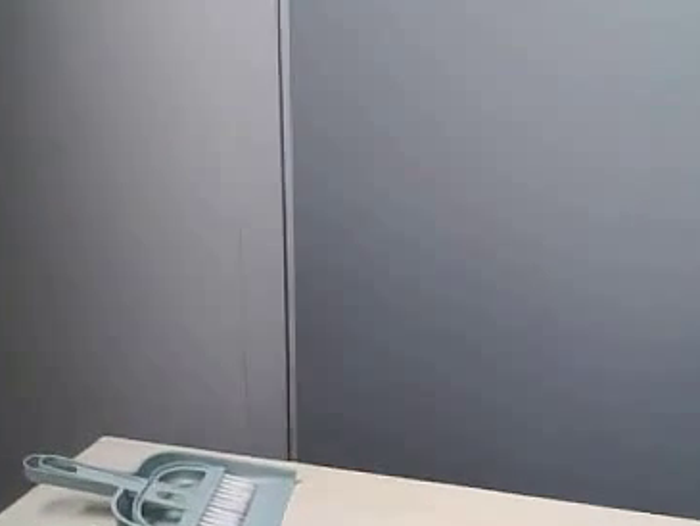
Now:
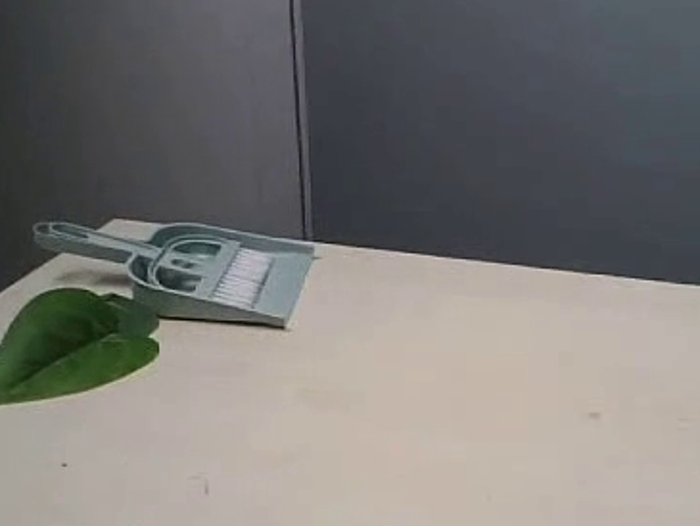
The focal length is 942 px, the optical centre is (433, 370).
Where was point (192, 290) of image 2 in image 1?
[176, 524]
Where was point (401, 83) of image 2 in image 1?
[385, 295]
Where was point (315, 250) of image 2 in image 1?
[298, 473]
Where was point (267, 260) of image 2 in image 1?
[250, 487]
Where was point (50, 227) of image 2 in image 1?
[40, 461]
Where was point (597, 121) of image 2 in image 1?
[571, 335]
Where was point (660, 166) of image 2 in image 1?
[632, 377]
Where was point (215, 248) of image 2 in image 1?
[200, 475]
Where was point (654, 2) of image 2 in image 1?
[622, 233]
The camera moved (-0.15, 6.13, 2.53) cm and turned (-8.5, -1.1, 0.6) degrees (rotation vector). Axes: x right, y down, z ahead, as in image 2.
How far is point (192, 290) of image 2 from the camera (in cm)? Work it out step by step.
Same point in image 1: (176, 524)
Lens distortion: small
Corrected for the turn = (176, 524) rotated by (8.5, 1.1, -0.6) degrees = (199, 385)
Parallax in y = 385 - 290 = 95 px
Pixels from centre = 385 - 370 = 15 px
Depth = (focal length · move down - pixels from centre · move ahead) / parallax = (942 · 6.13 - 15 · 2.53) / 95 = (5774.46 - 37.95) / 95 = 5736.51 / 95 = 60.4 cm
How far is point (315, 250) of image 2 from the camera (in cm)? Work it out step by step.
Same point in image 1: (298, 473)
Lens distortion: small
Corrected for the turn = (298, 473) rotated by (8.5, 1.1, -0.6) degrees = (317, 334)
Parallax in y = 334 - 250 = 84 px
Pixels from centre = 334 - 370 = -36 px
Depth = (focal length · move down - pixels from centre · move ahead) / parallax = (942 · 6.13 - (-36) · 2.53) / 84 = (5774.46 - (-91.08)) / 84 = 5865.54 / 84 = 69.8 cm
